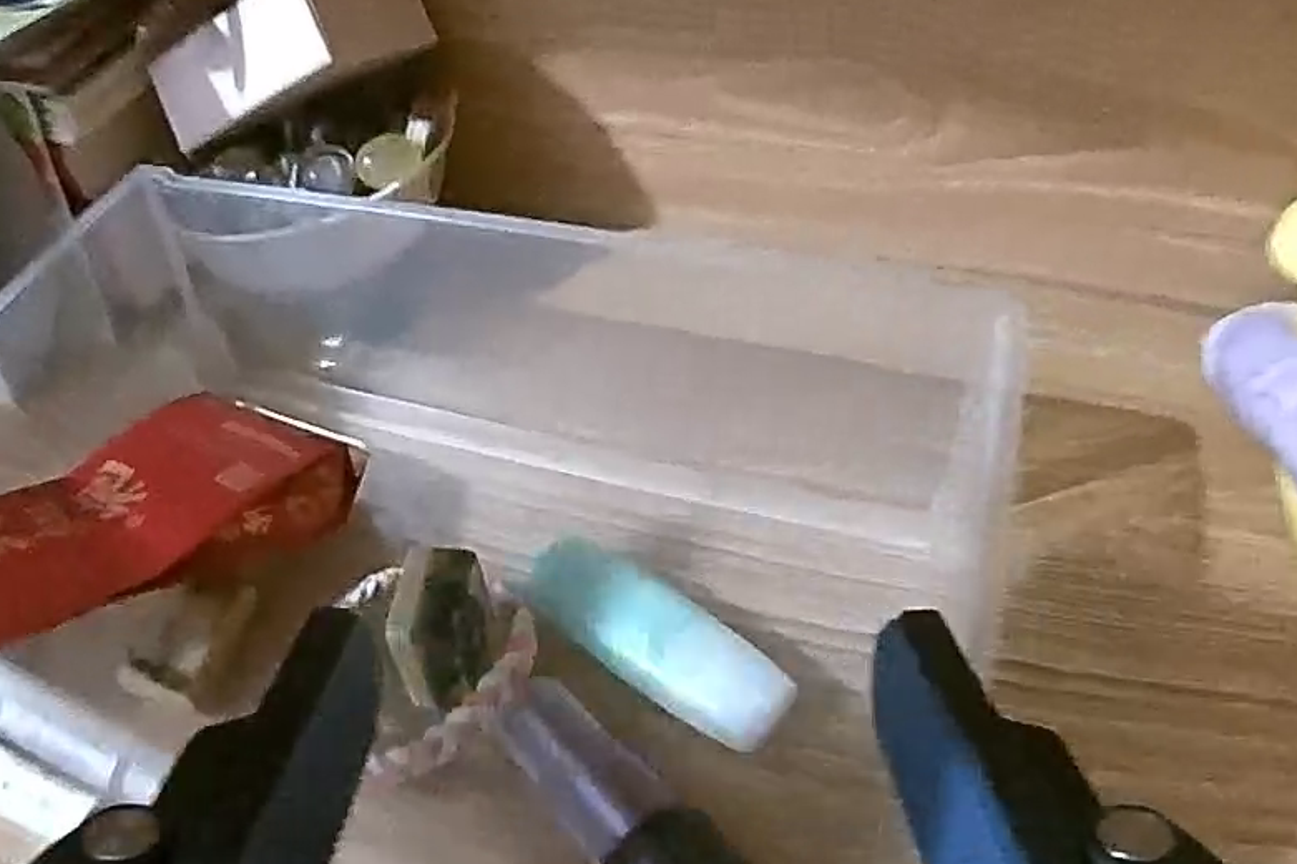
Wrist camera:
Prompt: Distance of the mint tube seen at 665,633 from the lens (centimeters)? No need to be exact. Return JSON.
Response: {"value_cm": 23}

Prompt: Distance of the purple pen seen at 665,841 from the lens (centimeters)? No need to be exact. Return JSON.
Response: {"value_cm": 18}

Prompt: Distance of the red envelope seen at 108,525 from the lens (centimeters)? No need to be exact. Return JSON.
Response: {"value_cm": 22}

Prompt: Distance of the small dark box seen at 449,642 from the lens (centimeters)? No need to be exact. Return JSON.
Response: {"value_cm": 21}

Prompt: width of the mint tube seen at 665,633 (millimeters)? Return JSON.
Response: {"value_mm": 25}

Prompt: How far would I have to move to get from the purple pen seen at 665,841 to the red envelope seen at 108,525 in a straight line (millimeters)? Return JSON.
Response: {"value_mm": 146}

